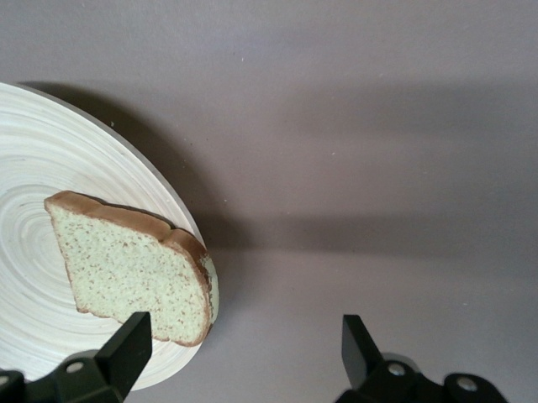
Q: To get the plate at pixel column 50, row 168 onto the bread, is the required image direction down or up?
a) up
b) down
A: b
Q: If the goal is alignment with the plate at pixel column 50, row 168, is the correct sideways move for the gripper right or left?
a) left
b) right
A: a
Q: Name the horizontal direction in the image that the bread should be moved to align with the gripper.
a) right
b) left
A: a
